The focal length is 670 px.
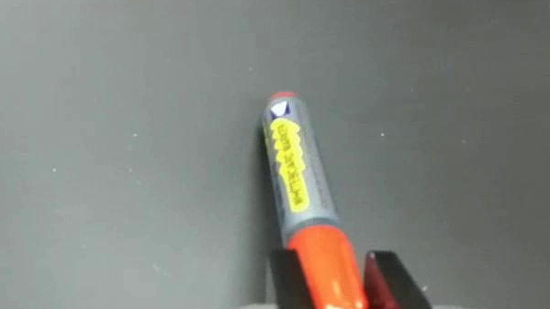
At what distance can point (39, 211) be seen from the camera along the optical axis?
0.24 metres

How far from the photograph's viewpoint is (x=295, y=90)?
11.25 inches

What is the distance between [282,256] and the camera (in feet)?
0.53

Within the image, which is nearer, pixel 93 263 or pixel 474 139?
pixel 93 263

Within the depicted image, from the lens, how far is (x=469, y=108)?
0.986ft

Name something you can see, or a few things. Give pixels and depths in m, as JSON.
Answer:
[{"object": "red cap", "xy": [330, 277], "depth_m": 0.166}]

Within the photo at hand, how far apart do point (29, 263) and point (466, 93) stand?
0.20 m

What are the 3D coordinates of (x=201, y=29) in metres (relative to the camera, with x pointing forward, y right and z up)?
(0.289, -0.032, 0.052)

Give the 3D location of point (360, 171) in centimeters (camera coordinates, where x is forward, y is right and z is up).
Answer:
(27.6, 3.4, -0.7)

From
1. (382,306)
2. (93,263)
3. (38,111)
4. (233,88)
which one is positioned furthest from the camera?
(233,88)

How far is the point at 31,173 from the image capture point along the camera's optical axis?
9.64 inches

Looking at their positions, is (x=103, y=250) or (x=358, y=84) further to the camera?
(x=358, y=84)

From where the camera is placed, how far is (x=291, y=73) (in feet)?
0.95

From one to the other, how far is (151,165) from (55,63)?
2.29 inches

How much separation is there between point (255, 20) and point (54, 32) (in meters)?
0.09

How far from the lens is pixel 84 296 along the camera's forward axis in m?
0.23

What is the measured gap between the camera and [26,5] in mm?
276

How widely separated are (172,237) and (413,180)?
0.10 meters
